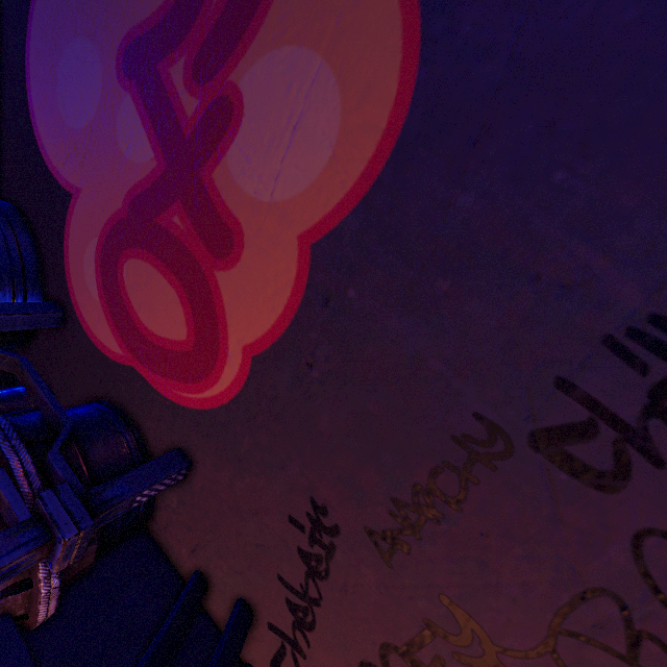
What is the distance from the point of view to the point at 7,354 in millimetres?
2734

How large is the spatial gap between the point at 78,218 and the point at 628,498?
14.6ft

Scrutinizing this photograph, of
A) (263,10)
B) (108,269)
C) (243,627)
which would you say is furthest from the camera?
(108,269)

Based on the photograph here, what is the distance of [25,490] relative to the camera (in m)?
2.17

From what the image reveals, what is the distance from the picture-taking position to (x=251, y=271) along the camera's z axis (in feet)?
7.45

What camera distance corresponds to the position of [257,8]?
2.03 meters

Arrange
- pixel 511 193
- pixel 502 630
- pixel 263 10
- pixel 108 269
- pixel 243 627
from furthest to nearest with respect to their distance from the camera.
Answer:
pixel 108 269 > pixel 243 627 > pixel 263 10 > pixel 502 630 > pixel 511 193

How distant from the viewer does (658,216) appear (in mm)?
1311

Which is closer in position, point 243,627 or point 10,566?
point 10,566

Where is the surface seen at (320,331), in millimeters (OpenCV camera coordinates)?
(-81, -10, 2074)

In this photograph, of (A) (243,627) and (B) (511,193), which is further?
(A) (243,627)

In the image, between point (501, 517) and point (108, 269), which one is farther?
point (108, 269)

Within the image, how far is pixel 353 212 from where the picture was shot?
1.89 meters

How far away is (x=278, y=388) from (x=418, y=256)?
4.08ft

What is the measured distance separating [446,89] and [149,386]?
9.91ft

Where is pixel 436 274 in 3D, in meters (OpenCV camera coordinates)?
(0.53, -0.30, 1.72)

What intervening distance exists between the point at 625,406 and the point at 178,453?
2956mm

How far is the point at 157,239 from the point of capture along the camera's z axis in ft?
8.77

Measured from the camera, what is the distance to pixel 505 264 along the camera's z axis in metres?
1.57

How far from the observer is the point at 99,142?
9.46 ft

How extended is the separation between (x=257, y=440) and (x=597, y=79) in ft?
8.67

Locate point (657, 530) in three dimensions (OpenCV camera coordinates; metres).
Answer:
(1.38, 0.84, 1.42)

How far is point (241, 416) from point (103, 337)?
177 centimetres
